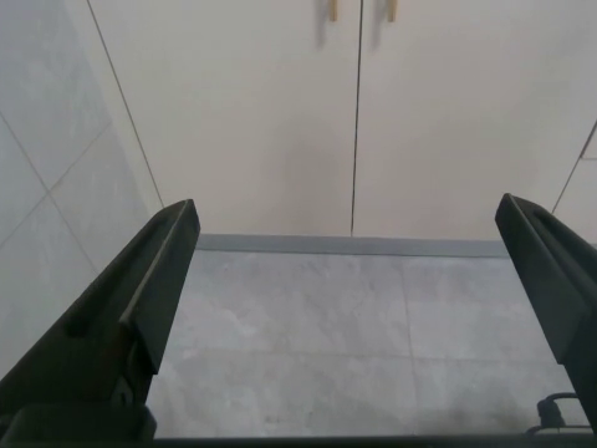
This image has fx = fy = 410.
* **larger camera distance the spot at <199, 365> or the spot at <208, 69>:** The spot at <199, 365>
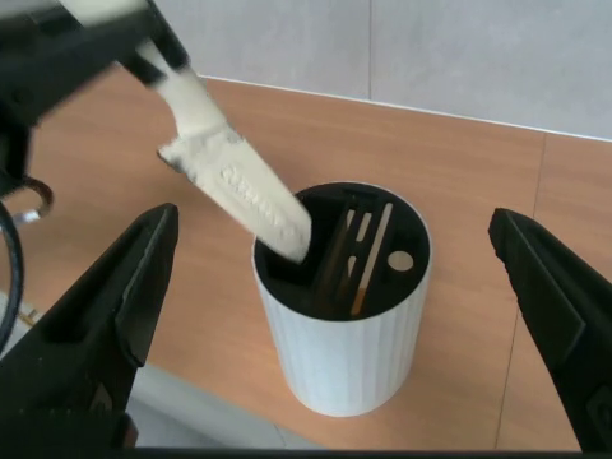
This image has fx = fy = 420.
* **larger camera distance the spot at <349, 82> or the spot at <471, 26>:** The spot at <349, 82>
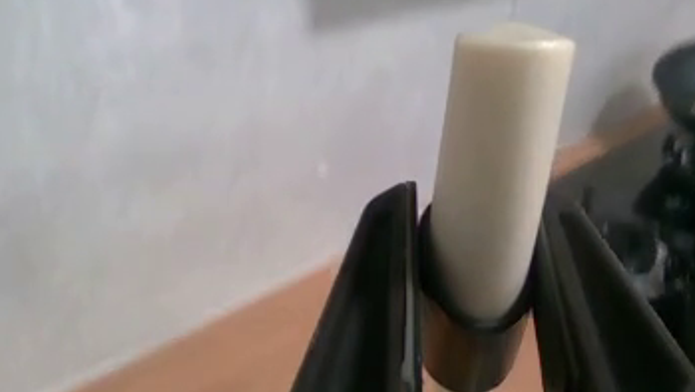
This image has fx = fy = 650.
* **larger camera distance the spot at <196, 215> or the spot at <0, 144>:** The spot at <196, 215>
